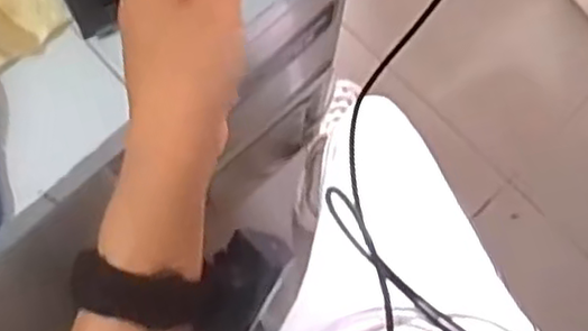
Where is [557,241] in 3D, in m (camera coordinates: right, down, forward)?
(0.479, 0.135, 1.386)

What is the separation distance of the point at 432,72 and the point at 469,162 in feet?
0.60

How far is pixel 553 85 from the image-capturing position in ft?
4.42

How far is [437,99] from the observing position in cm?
139.1

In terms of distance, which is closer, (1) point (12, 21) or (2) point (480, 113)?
(1) point (12, 21)

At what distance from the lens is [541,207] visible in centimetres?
137.7

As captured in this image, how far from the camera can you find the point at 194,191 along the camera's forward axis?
0.37 metres

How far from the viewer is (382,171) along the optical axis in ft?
2.58

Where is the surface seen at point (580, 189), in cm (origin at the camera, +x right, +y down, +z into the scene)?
(51.8, 3.9, 136.9)

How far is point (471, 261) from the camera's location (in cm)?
72.6

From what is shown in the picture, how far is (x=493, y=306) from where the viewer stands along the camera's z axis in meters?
0.68

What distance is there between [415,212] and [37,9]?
41.4cm

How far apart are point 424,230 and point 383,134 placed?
4.86 inches

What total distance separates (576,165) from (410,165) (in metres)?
0.69

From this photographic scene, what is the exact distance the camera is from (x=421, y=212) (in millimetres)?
765

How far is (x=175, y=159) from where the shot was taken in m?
0.36

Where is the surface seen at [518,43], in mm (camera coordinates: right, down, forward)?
(406, -223, 1338)

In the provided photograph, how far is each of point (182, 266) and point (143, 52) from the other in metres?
0.11

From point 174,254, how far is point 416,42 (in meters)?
1.08
